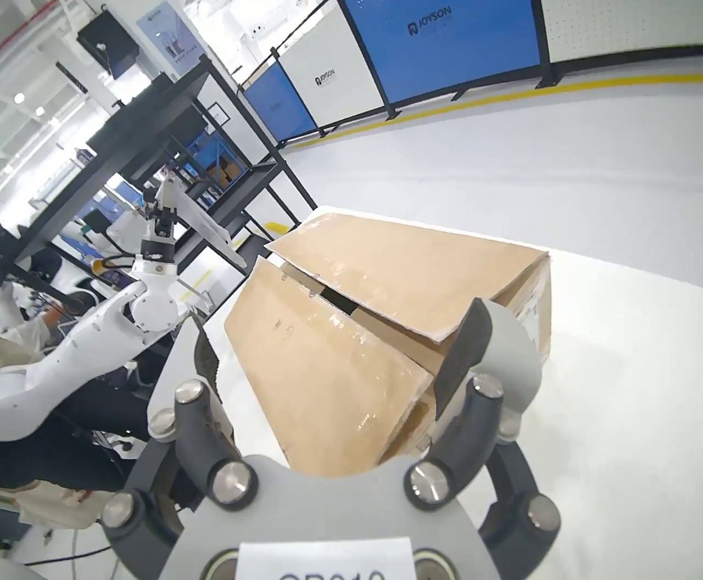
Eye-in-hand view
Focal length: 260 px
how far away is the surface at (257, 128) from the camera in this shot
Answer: In this image, the depth of the surface at (257, 128) is roughly 855 millimetres.
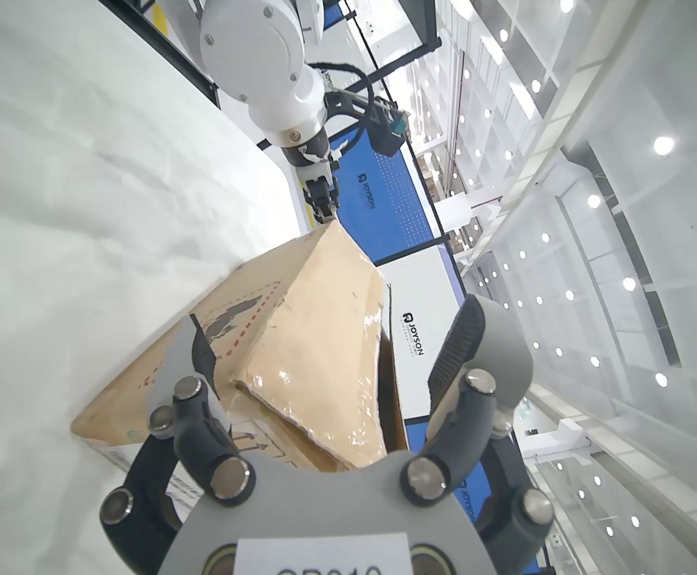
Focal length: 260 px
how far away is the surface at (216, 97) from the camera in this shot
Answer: In this image, the depth of the surface at (216, 97) is roughly 901 millimetres.
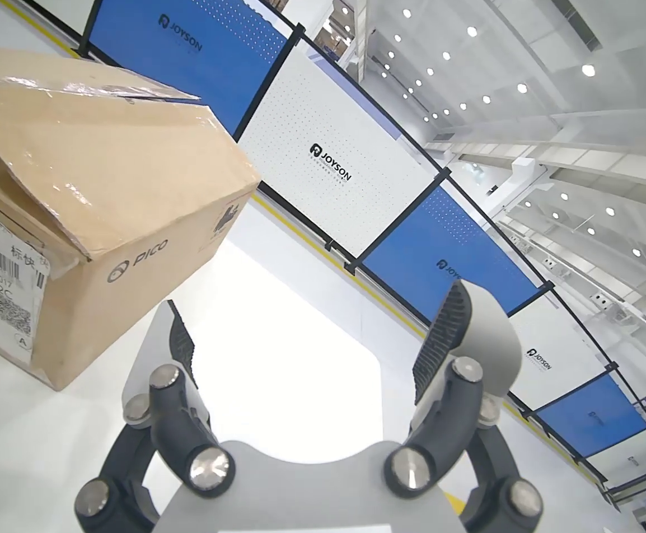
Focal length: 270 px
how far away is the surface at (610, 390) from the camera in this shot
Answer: In this image, the depth of the surface at (610, 390) is roughly 2577 millimetres.
